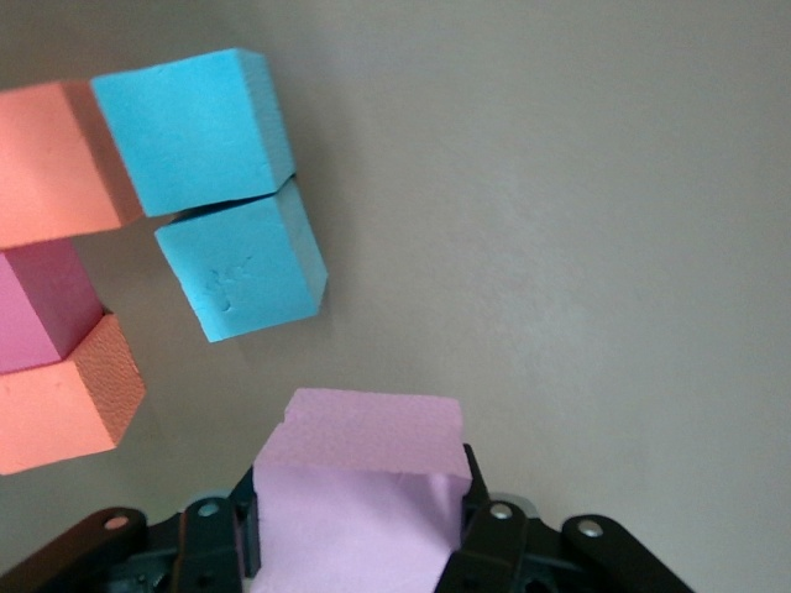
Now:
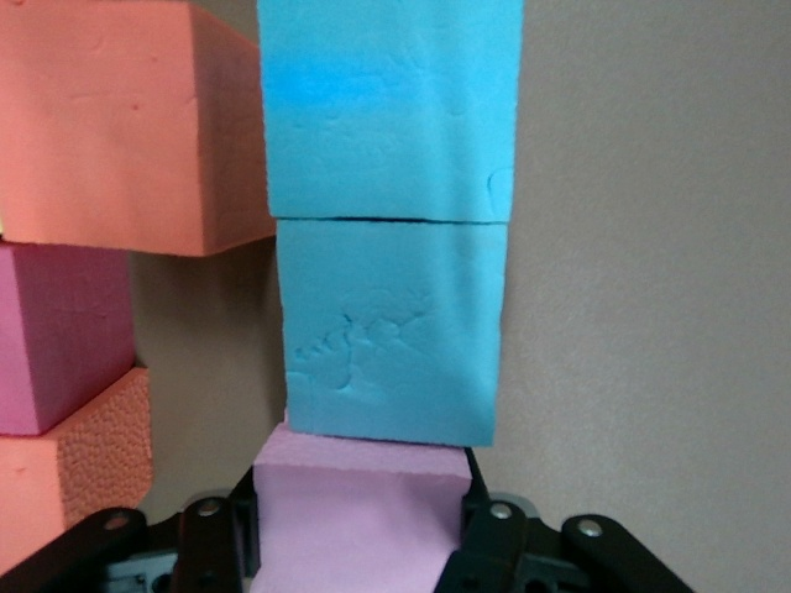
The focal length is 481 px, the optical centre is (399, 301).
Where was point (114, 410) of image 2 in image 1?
[102, 342]
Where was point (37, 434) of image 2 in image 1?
[60, 359]
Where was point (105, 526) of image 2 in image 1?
on the gripper
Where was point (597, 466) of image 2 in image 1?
[420, 293]
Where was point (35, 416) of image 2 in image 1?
[55, 350]
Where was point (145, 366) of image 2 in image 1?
[111, 312]
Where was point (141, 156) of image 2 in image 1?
[63, 178]
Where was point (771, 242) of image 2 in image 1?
[474, 126]
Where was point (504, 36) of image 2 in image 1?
[236, 68]
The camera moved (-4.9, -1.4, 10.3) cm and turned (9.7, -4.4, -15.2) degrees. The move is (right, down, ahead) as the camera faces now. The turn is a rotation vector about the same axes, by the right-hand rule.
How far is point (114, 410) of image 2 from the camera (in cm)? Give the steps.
In image 1: (102, 342)
Lens distortion: small
With the camera's turn undone = (102, 342) rotated by (-9.7, 4.4, 15.2) degrees = (136, 348)
Parallax in y = 348 − 410 = -62 px
Pixels from centre = 348 − 301 = 47 px
Depth = (focal length × move down − pixels from centre × move ahead) ÷ parallax = (481 × (-1.4) − 47 × 10.3) ÷ (-62) = (-673.4 − 484.1) ÷ (-62) = -1157.5 ÷ (-62) = 18.7 cm
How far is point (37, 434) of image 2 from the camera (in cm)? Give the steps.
In image 1: (60, 359)
Lens distortion: small
With the camera's turn undone = (60, 359) rotated by (-9.7, 4.4, 15.2) degrees = (93, 353)
Parallax in y = 353 − 434 = -81 px
Pixels from centre = 353 − 301 = 52 px
Depth = (focal length × move down − pixels from centre × move ahead) ÷ parallax = (481 × (-1.4) − 52 × 10.3) ÷ (-81) = (-673.4 − 535.6) ÷ (-81) = -1209 ÷ (-81) = 14.9 cm
